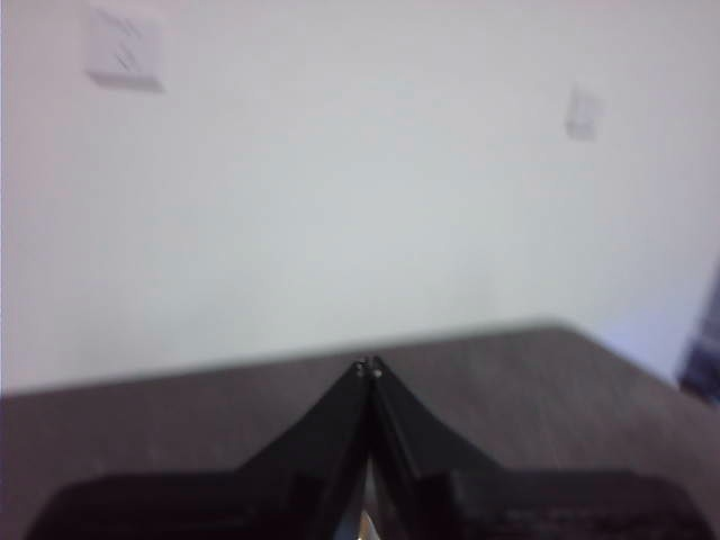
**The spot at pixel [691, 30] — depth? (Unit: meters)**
0.964 meters

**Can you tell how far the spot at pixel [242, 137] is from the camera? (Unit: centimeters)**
73.2 centimeters

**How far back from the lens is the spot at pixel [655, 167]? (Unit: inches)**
40.7 inches

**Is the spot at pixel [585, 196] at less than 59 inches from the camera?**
Yes

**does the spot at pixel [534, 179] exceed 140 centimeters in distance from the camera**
No

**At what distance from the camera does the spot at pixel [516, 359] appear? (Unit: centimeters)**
99.2 centimeters

